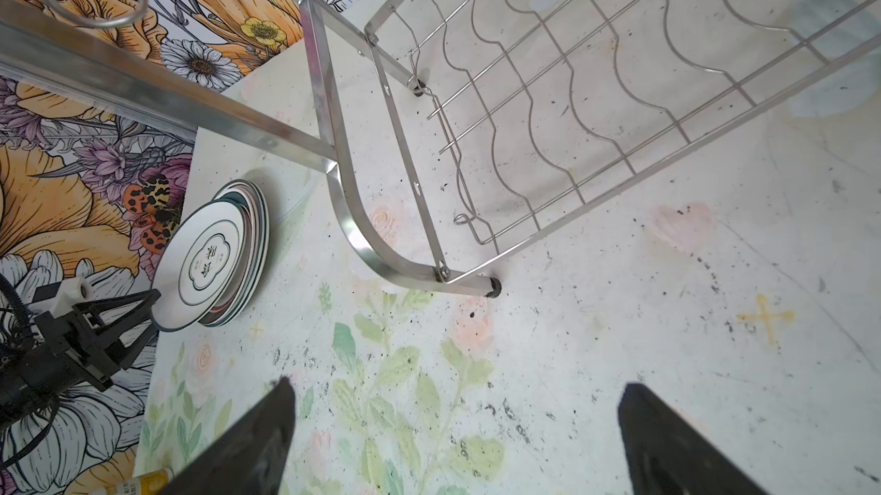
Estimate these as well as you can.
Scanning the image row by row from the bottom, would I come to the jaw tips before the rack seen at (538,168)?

Yes.

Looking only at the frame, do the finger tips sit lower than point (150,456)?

No.

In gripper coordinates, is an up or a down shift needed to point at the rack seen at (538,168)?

Down.

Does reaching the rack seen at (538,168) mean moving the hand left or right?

Right.

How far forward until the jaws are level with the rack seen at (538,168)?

0.220 metres.

